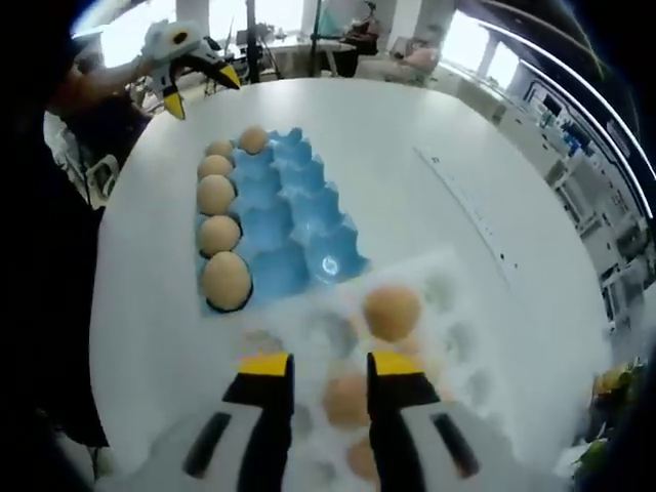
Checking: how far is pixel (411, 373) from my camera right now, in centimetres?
Estimated at 7.6 centimetres.

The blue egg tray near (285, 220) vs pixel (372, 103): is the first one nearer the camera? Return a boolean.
true

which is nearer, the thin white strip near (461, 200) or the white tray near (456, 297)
The white tray is nearer.

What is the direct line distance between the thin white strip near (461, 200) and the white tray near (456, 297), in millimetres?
I get 181 millimetres.

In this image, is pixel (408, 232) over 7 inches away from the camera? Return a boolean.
true

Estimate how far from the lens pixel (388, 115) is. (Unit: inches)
15.6 inches, roughly.

